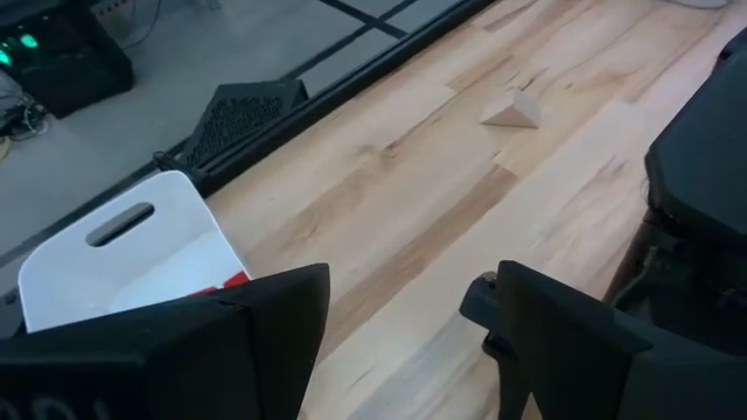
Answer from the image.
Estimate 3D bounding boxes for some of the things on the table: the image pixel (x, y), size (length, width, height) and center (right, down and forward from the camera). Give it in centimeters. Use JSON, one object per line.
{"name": "wooden triangular block", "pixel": [515, 107], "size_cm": [5.6, 2.7, 2.7], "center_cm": [14.2, -10.4, 38.9]}

